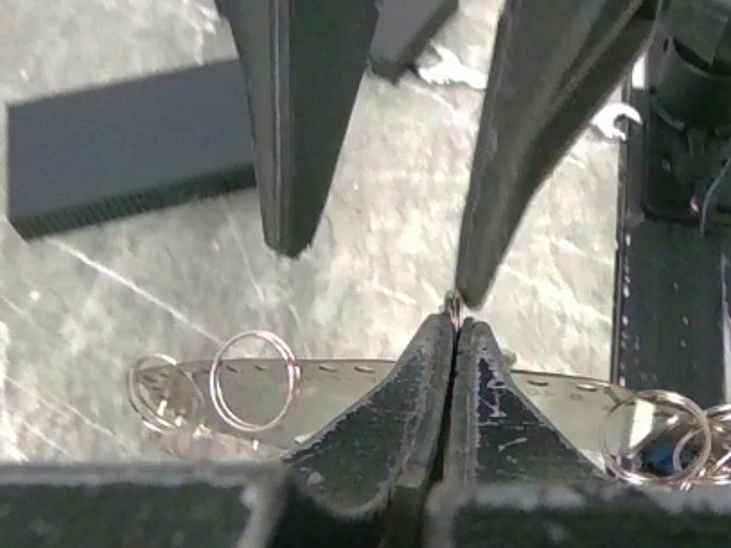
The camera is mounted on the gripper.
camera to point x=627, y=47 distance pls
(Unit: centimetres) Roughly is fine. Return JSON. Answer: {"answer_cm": 16}
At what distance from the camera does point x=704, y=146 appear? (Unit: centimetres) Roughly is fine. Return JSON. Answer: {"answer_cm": 49}
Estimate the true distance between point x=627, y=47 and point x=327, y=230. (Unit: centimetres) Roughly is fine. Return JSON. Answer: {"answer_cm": 35}
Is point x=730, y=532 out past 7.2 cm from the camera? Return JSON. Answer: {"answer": false}
